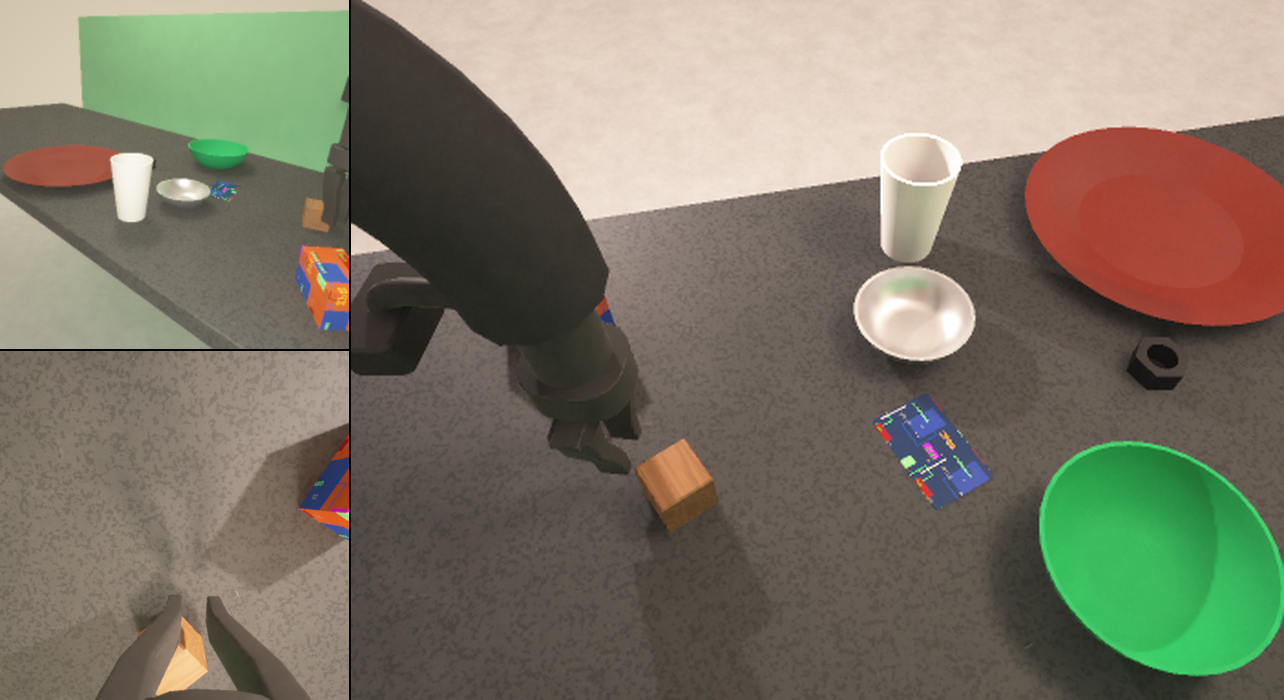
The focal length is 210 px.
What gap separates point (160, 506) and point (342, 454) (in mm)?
144

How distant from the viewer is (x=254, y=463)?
0.551 ft

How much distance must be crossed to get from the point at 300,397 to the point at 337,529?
4.17 inches

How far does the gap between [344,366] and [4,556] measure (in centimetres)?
30.7

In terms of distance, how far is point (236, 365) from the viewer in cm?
15.8

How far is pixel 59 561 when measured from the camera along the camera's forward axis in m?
0.181

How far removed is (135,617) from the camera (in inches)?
7.36

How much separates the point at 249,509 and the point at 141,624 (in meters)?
0.135

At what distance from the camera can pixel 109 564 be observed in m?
0.181

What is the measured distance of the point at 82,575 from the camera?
182 millimetres

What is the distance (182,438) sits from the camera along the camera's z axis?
0.545ft

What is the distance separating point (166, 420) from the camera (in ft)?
0.539

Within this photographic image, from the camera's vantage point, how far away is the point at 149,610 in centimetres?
18.6

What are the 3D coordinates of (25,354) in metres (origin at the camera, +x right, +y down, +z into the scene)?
(-0.109, -0.125, 0.159)

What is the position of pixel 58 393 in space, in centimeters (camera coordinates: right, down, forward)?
(-8.7, -9.9, 16.3)

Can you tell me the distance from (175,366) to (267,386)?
2.80 inches

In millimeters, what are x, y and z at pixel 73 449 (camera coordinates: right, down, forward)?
(-78, -59, 168)
